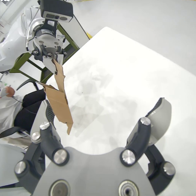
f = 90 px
Input: Estimate depth: pixel (48, 65). Report lengths in inches. A rough figure will do. Number only.
Output: 9
Input: Is pixel (150, 154) farther from the camera than pixel (106, 68), or is it the other way around?
Output: pixel (106, 68)
Input: I want to know how far pixel (8, 25) is from the camera. Report lengths in inches. A rough figure will do. Number only.
Output: 139
Input: What's the distance between pixel (147, 6) and pixel (150, 154), in inches? A rough figure will do. Number only.
Output: 90
Input: how far away is pixel (66, 12) from the camera in this shot
Report lengths in inches. A rough figure will do. Number only.
Output: 7
